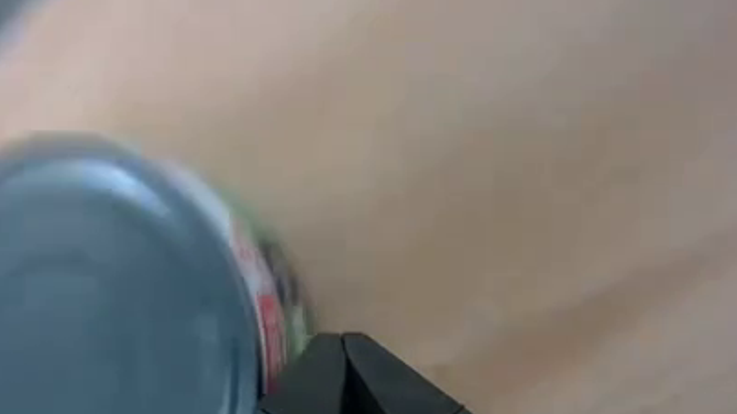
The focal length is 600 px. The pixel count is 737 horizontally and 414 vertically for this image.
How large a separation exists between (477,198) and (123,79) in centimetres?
8.9

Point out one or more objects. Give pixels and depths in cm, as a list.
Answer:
- silver-topped round tin [77, 319]: 11.1 cm

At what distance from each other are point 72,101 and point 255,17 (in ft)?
0.175

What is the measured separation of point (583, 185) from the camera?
0.116 meters

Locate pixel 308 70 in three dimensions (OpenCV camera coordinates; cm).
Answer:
(-1.3, -2.9, 13.1)

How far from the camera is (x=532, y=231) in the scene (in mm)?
117

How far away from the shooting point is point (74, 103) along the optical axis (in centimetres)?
14.6

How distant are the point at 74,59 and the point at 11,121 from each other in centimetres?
2.5

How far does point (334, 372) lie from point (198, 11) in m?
0.095

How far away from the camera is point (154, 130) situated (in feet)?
0.457

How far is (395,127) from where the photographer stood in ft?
0.410

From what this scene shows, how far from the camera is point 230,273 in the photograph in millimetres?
106

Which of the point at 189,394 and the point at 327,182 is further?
the point at 327,182

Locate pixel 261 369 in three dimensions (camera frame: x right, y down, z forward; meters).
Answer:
(-0.020, 0.029, 0.104)

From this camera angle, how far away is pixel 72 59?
0.483 ft

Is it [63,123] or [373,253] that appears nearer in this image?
[373,253]

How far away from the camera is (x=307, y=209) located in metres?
0.128
